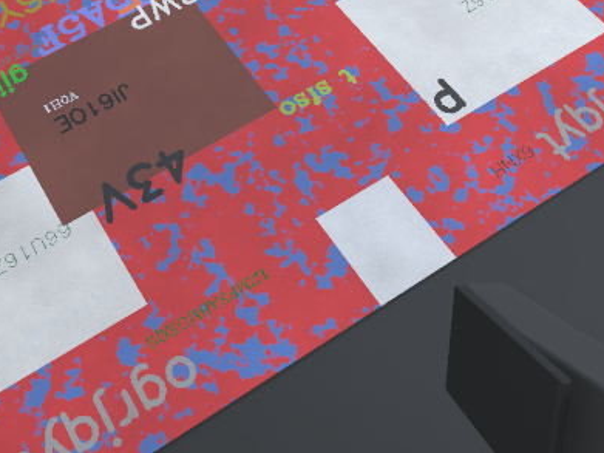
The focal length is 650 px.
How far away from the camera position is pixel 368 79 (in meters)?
0.275

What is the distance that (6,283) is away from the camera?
22.8 centimetres

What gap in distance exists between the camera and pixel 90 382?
0.218 metres

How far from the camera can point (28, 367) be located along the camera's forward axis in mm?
218

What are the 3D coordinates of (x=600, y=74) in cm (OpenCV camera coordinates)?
(11.9, -6.2, 28.4)

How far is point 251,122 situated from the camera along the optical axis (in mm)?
262

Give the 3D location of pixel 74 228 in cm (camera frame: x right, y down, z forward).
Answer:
(-8.6, 0.1, 23.9)

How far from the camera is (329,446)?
0.721ft

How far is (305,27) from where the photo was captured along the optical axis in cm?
28.3

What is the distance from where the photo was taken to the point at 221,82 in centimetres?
26.9

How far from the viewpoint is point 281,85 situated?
27.0 cm
